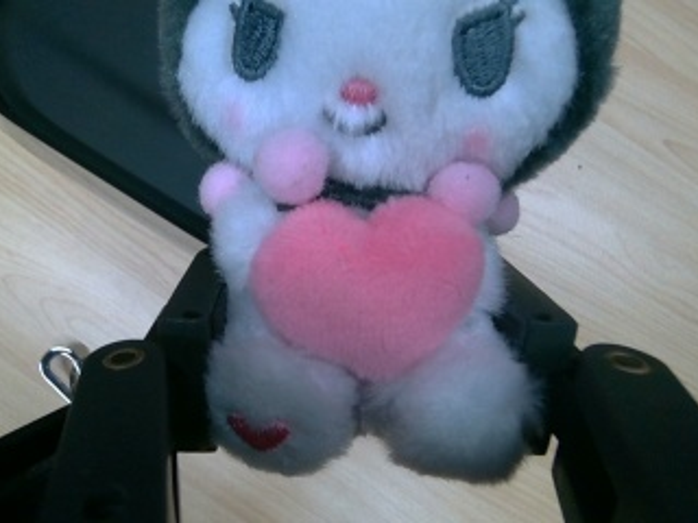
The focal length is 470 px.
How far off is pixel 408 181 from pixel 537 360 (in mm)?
35

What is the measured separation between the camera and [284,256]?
0.07m

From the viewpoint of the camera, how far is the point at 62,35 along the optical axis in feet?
0.95

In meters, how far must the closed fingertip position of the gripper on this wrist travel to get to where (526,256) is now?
0.22

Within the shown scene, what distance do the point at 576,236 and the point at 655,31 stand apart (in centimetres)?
13.4

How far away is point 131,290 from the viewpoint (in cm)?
29.0

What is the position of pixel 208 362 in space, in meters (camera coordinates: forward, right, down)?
(0.073, -0.022, 0.016)

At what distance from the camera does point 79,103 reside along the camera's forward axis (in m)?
0.29

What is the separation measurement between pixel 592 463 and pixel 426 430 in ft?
0.07

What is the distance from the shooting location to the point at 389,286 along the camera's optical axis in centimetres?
6.6

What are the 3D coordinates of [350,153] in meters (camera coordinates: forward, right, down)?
(0.071, 0.000, -0.016)

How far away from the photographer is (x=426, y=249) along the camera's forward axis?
6.8 centimetres

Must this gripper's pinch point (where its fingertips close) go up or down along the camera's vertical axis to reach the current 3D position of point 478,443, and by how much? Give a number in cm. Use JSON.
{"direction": "down", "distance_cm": 1.6}

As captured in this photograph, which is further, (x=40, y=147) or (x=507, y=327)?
(x=40, y=147)

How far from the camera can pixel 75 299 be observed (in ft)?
0.95

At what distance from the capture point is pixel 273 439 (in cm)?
6.9

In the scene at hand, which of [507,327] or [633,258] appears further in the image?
[633,258]

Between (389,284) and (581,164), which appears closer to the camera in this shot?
(389,284)

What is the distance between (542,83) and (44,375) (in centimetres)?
31.8

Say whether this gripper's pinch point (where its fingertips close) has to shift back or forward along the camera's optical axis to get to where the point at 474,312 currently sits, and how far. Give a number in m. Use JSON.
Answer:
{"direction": "back", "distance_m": 0.039}

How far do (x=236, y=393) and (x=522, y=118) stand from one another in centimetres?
5.8

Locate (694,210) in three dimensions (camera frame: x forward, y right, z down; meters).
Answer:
(0.305, 0.207, -0.031)

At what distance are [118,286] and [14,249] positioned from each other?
2.95 inches

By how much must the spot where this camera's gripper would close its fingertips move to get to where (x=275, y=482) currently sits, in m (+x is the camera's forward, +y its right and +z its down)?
(0.179, -0.044, 0.130)

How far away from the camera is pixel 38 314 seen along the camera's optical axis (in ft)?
0.94
